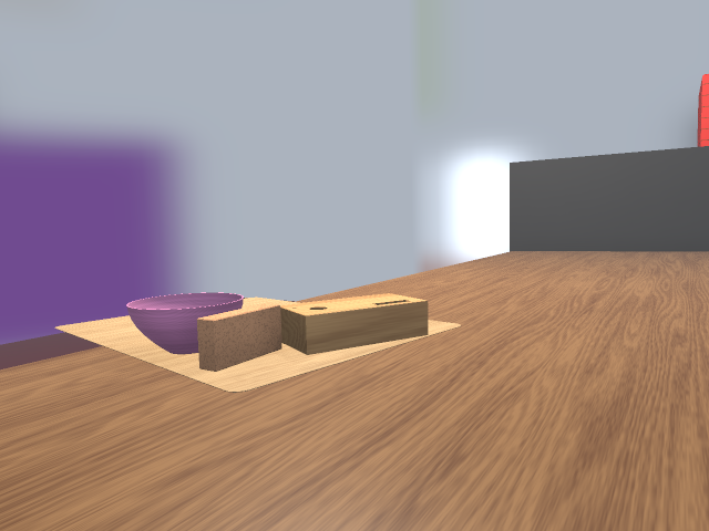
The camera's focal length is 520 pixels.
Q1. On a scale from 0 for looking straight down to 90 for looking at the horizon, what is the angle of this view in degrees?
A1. 85

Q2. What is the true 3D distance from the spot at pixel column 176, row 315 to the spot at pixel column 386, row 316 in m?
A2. 0.192

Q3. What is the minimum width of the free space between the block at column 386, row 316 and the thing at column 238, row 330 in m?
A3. 0.010

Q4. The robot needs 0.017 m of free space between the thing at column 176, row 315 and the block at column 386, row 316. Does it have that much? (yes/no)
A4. Yes.

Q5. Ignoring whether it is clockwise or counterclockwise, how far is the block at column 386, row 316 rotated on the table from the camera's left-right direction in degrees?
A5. 30

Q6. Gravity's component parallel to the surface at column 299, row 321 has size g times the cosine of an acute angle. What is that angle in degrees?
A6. 1

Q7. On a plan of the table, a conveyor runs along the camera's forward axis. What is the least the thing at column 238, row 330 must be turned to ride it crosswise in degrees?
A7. 59

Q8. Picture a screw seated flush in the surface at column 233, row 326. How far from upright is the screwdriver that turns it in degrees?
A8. 90

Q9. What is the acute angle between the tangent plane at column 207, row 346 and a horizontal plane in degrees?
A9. 90

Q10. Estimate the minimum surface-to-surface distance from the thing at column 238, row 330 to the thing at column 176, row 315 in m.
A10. 0.011

